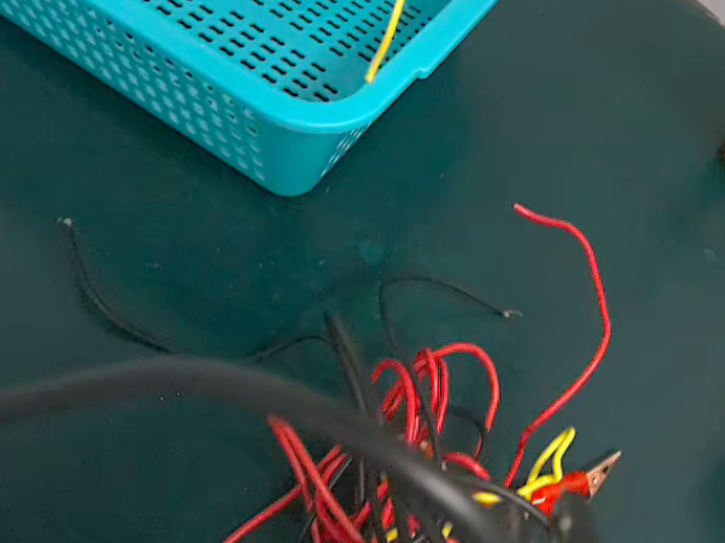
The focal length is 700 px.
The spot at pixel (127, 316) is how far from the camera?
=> From the viewpoint of this photo, the spot at pixel (127, 316) is 34.7 cm away.
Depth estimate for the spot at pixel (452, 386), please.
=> Seen from the camera, the spot at pixel (452, 386) lies at a depth of 34.8 cm.
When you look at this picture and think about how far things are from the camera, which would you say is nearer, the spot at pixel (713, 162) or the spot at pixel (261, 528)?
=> Depth-wise, of the spot at pixel (713, 162) and the spot at pixel (261, 528), the nearer is the spot at pixel (261, 528).
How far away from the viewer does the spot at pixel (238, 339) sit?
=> Along the camera's viewing axis, the spot at pixel (238, 339) is 34.7 cm out.
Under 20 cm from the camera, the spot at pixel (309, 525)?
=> no
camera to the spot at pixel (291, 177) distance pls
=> The camera's distance to the spot at pixel (291, 177) comes out to 36.2 cm.
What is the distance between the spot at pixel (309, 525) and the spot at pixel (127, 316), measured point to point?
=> The spot at pixel (309, 525) and the spot at pixel (127, 316) are 11.7 cm apart.
